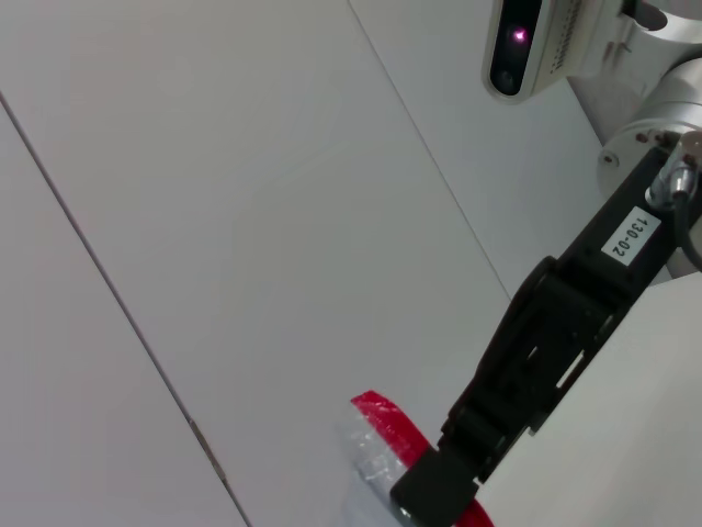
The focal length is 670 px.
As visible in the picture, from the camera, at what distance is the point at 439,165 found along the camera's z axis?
2.298 ft

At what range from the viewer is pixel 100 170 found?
17.28 inches

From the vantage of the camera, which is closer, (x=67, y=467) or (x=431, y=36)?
(x=67, y=467)

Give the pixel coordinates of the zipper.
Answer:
(383, 422)

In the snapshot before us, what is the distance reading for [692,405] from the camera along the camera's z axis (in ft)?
1.854

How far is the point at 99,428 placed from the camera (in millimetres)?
400

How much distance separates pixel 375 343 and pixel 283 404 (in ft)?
0.374

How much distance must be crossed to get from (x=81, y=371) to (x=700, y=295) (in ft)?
2.140

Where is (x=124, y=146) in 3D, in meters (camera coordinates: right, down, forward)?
(-0.148, -0.081, 0.454)

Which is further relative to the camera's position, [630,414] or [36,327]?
[630,414]

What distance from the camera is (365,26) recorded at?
2.184 ft

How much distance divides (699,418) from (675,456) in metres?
0.047

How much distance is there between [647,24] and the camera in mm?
320

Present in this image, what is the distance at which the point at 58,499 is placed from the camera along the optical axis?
380mm

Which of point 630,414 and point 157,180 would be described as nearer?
point 157,180

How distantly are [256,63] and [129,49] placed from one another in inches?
4.59

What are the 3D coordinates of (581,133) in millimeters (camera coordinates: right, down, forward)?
(324, -181, 917)

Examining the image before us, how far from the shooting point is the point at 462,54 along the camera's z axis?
772mm
